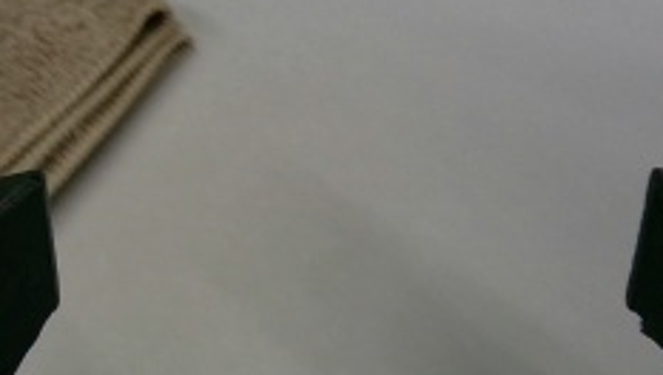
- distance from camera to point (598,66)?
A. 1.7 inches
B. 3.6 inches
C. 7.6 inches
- C.
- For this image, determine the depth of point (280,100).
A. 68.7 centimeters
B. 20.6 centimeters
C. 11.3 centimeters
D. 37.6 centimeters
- B.
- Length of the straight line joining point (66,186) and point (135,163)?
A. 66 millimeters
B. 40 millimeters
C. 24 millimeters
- C.
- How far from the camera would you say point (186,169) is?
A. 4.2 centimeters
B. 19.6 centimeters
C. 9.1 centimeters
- B.
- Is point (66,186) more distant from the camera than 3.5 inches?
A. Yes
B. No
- A.
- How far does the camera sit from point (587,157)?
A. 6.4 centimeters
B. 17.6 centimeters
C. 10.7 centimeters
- B.
